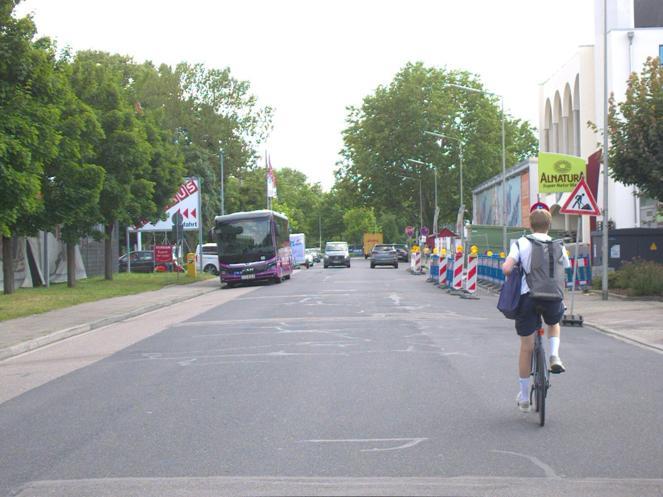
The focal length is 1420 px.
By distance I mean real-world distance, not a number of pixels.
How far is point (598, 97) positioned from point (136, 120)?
1200 inches

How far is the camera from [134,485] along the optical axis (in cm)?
951

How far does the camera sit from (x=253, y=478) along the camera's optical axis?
9.56 metres

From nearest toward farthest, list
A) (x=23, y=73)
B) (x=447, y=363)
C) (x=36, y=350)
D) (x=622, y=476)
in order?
(x=622, y=476), (x=447, y=363), (x=36, y=350), (x=23, y=73)

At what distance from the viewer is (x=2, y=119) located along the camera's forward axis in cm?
3488

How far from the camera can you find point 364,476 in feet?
31.6

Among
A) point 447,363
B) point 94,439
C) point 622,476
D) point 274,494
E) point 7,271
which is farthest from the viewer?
point 7,271

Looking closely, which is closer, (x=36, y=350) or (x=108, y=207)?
(x=36, y=350)

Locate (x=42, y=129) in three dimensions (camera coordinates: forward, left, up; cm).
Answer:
(3508, 713, 292)

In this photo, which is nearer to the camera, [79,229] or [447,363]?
[447,363]

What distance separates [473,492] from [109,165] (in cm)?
4565

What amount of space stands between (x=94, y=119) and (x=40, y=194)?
11.3 m

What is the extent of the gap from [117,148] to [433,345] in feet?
108

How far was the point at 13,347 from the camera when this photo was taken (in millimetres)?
24270

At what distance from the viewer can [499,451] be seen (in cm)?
1079

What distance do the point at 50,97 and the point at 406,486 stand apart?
1142 inches

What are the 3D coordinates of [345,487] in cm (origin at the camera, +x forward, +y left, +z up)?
(920, -9, -154)

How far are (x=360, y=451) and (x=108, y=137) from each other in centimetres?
3691

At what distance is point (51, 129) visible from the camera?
35.8m

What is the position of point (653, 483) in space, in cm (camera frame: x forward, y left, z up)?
(928, -211, -153)

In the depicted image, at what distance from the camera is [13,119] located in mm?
34628

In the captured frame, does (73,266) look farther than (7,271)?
Yes

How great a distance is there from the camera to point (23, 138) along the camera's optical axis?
114 feet
